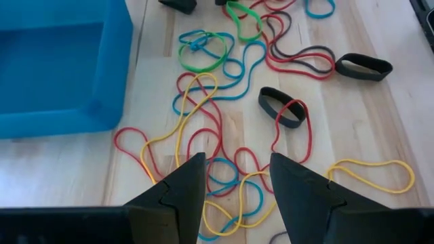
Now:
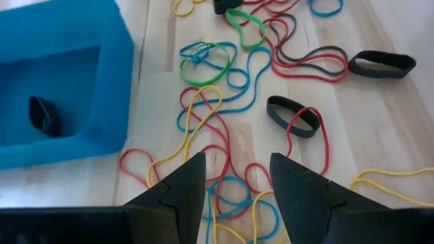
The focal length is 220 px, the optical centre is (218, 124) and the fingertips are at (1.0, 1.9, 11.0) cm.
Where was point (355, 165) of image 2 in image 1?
[333, 154]
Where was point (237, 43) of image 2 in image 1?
[235, 34]
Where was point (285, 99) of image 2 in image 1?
[277, 91]
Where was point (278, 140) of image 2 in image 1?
[267, 128]
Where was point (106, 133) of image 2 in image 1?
[103, 111]
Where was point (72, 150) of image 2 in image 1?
[68, 124]
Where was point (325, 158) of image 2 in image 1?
[307, 147]
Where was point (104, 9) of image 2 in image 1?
out of view
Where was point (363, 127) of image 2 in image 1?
[343, 122]
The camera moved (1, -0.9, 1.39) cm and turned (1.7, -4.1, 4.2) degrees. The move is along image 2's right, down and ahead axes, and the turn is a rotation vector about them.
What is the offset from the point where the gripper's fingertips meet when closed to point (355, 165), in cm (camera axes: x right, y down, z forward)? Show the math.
Same point in image 1: (333, 154)
Lens distortion: small
With the camera's turn undone = (333, 154) rotated by (-1.7, 4.1, -4.2) degrees = (357, 153)
Parallax in y = 153 - 165 = -12 px
Pixels from centre = 153 - 124 = 29 px
Depth = (focal length · move down - pixels from centre · move ahead) / parallax = (220 · (-0.9) - 29 · 1.39) / (-12) = (-198 - 40.31) / (-12) = -238.31 / (-12) = 19.9 cm
Right of the camera = (x - centre x) · depth / focal length = (355 - 218) · 19.9 / 220 = 12.4 cm
Down from the camera = (y - centre y) · depth / focal length = (165 - 124) · 19.9 / 220 = 3.7 cm
From the fingertips = (right, down, depth) - fingertips = (12.4, 3.7, 19.9) - (1.0, 1.9, 11.0) = (11.4, 1.8, 8.9) cm
Would closing now pinch that exact spot? no
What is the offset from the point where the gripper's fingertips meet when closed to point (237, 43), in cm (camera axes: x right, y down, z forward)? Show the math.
Same point in image 1: (235, 34)
Lens distortion: small
With the camera's turn undone = (235, 34) rotated by (-1.7, 4.1, -4.2) degrees = (244, 39)
Parallax in x = 244 - 237 = 7 px, too small to triangulate
Depth ≈ 27.3 cm
Right of the camera = (x - centre x) · depth / focal length = (237 - 218) · 27.3 / 220 = 2.4 cm
Down from the camera = (y - centre y) · depth / focal length = (43 - 124) · 27.3 / 220 = -10.1 cm
From the fingertips = (right, down, depth) - fingertips = (2.4, -10.1, 27.3) - (1.0, 1.9, 11.0) = (1.4, -12.0, 16.3) cm
Would closing now pinch that exact spot? no
